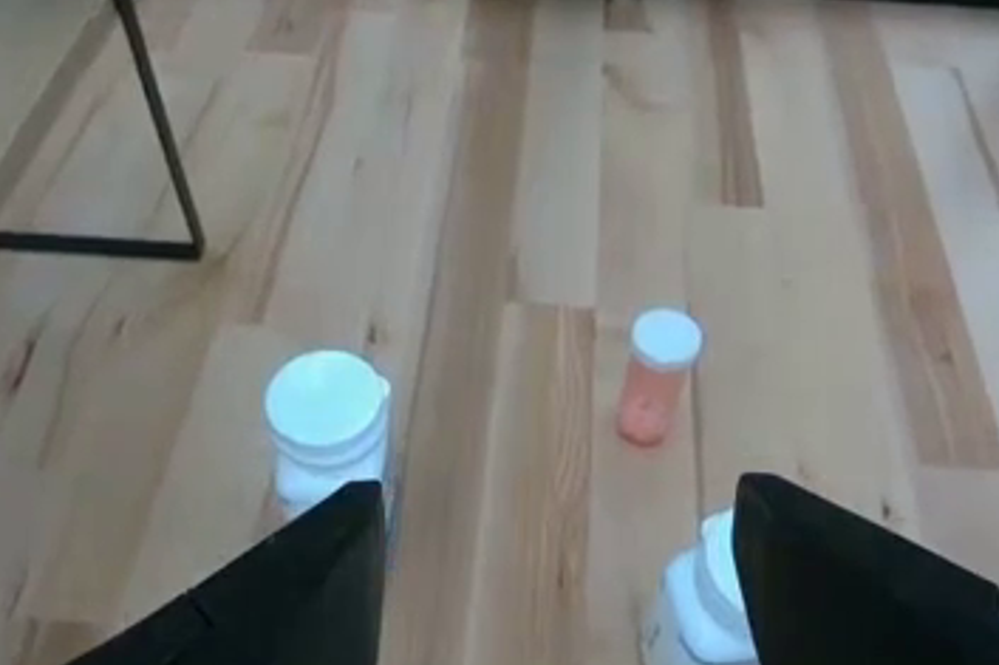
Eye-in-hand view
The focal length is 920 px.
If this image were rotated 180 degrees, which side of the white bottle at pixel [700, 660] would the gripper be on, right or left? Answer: right
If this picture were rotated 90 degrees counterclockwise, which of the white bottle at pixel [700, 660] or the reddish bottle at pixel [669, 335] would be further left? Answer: the reddish bottle
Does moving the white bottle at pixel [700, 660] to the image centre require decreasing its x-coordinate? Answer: yes
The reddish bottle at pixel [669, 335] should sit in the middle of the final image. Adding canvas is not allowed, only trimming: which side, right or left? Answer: left
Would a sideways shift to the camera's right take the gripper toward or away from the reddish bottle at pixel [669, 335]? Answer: toward
